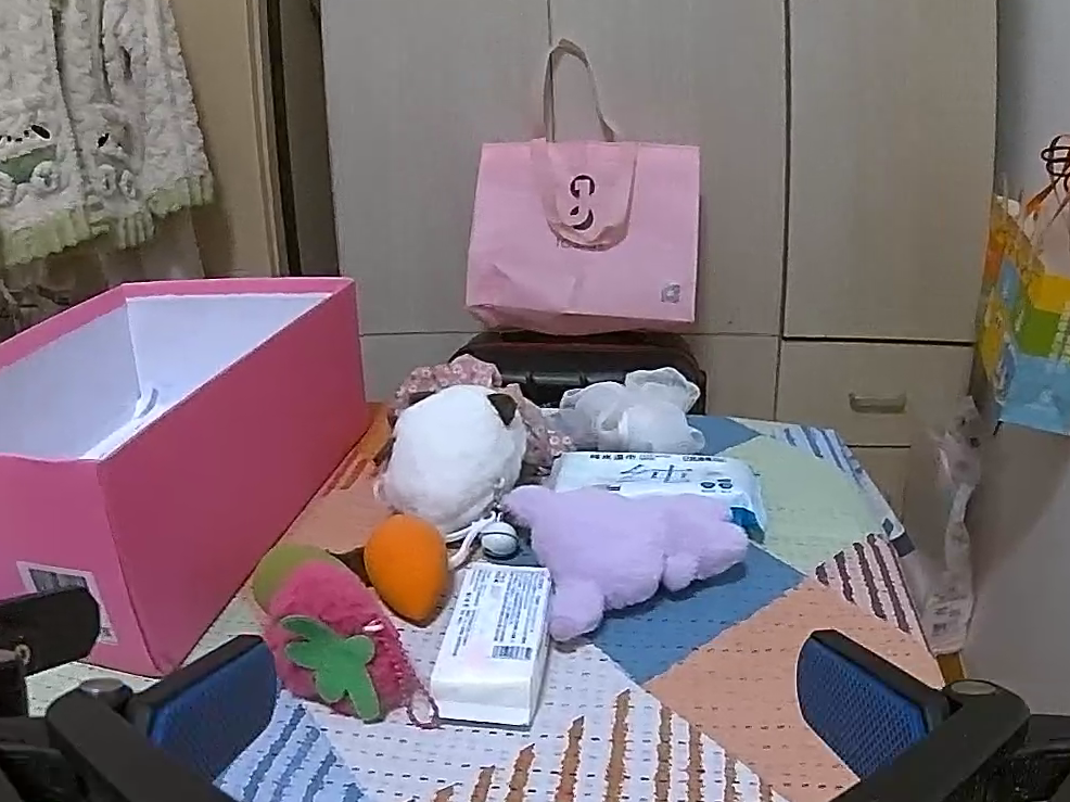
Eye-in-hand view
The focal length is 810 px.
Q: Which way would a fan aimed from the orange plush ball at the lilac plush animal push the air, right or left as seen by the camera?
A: right
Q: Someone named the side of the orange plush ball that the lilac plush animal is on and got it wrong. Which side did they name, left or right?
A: left
